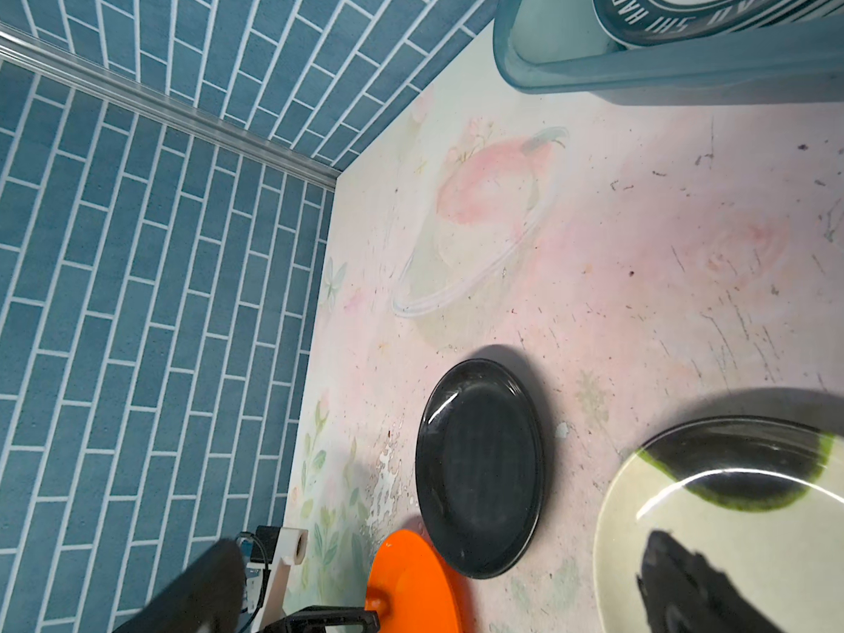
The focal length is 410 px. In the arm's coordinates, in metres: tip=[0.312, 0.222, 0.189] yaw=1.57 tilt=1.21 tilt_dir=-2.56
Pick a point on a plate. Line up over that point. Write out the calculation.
Plate: pixel (480, 462)
Going straight down, the gripper lands at: (747, 534)
Error right in the picture ≈ -0.172 m
Error up in the picture ≈ 0.046 m
Picture right, in the arm's axes = (cos(yaw), sin(yaw)) = (cos(1.57), sin(1.57)) = (0.001, 1.000)
Picture up, in the arm's axes = (-sin(yaw), cos(yaw)) = (-1.000, 0.001)
Move = error right × picture right + error up × picture up = -0.172 × (0.001, 1.000) + 0.046 × (-1.000, 0.001) = (-0.046, -0.172) m
Target = tip + move = (0.312, 0.222) + (-0.046, -0.172) = (0.266, 0.050) m
Length of the move = √((-0.046)² + (-0.172)²) = 0.178 m
Lined up before moving (within 0.02 m)? 0.178 ≥ 0.02, so no
